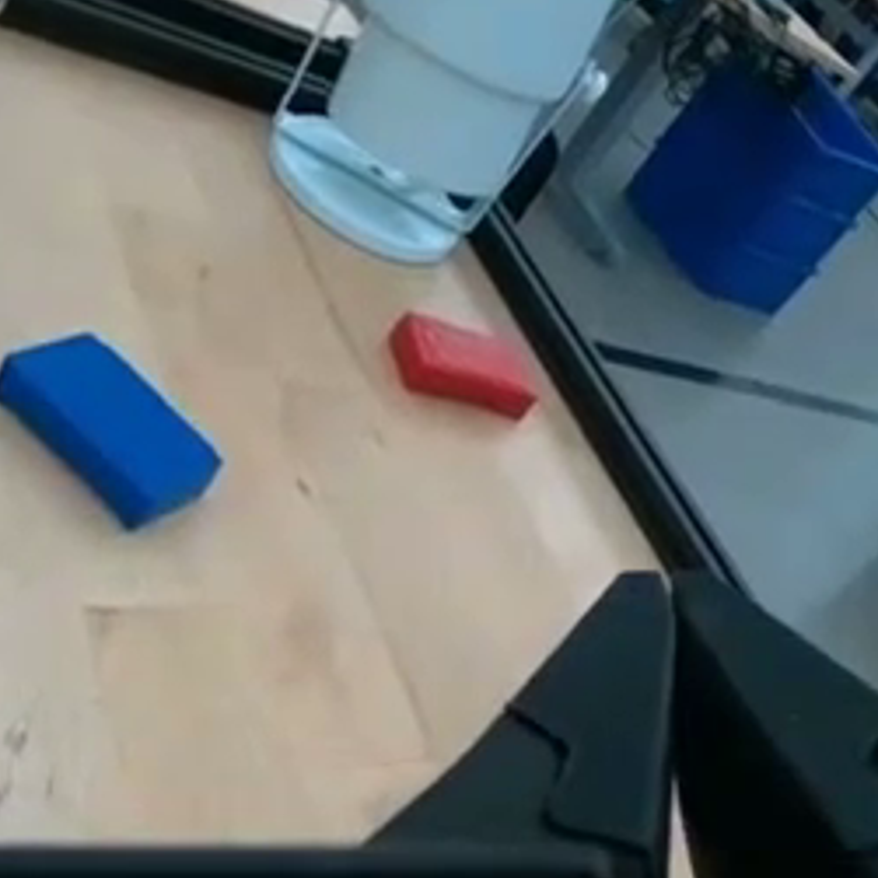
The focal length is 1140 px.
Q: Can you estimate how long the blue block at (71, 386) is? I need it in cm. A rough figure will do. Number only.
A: 7
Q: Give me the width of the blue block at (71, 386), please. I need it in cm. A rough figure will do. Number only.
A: 4
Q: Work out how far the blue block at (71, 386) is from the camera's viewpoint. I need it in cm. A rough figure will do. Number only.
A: 34
